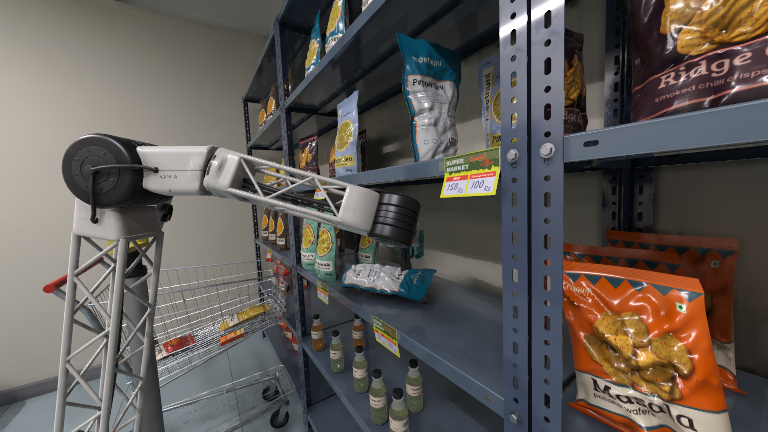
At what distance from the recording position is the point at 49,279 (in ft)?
6.20

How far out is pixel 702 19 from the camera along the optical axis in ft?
1.05

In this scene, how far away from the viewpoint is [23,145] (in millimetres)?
1802

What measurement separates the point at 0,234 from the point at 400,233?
2788mm

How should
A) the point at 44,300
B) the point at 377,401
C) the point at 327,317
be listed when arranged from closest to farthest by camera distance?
the point at 377,401
the point at 327,317
the point at 44,300

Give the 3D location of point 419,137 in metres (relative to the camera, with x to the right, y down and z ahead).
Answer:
(0.086, -0.190, 0.667)

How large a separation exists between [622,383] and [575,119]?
1.424 feet

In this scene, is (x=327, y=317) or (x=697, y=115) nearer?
(x=697, y=115)

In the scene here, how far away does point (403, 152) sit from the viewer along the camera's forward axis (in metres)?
1.26

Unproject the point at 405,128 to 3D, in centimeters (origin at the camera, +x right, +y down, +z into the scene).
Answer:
(9.6, -39.2, 123.8)

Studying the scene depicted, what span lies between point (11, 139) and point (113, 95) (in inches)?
24.40

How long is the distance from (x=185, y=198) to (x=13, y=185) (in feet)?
2.97

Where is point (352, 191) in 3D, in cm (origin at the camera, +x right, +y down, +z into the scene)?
(-5.7, -4.5, 50.3)

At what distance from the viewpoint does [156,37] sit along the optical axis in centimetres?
214.7

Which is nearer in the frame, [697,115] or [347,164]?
[697,115]

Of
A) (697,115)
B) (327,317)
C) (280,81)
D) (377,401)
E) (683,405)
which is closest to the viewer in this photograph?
(697,115)

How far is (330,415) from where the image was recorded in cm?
144.4

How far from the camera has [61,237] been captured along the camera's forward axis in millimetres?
1913

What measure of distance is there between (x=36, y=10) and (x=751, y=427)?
11.581 feet

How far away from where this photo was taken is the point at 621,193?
0.60 meters

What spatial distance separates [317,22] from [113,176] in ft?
3.43

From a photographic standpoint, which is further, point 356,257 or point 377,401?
point 356,257

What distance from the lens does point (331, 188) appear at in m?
0.57
